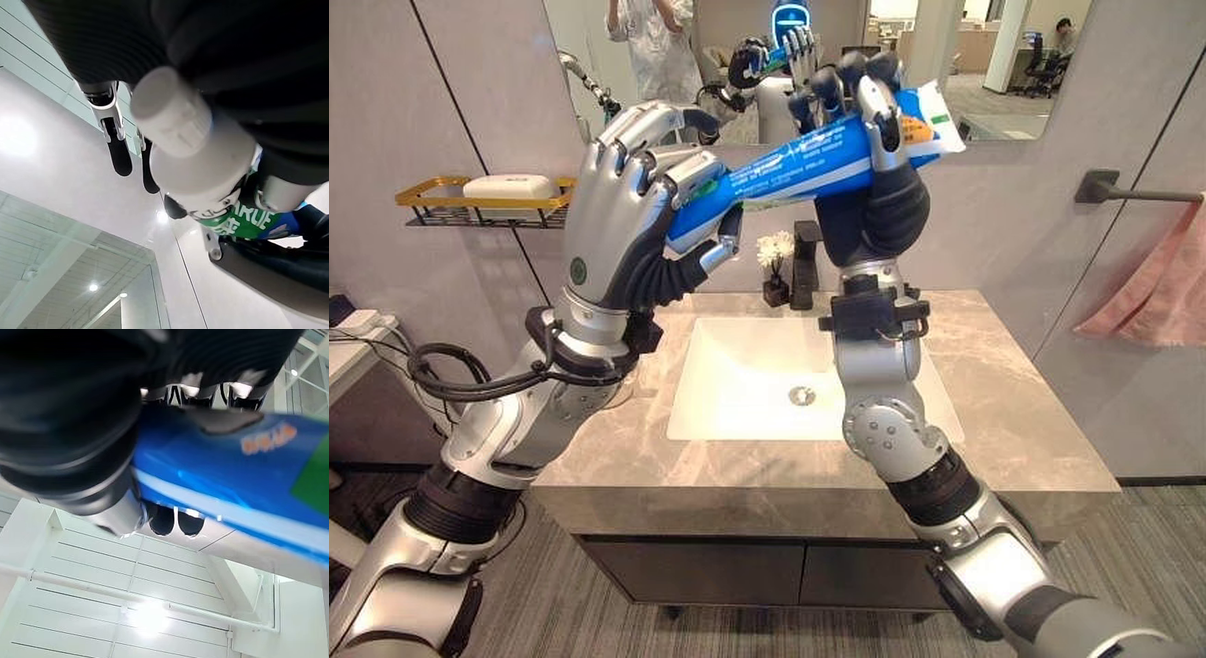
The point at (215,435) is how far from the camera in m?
0.092

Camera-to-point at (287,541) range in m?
0.081

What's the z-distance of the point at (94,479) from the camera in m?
0.084

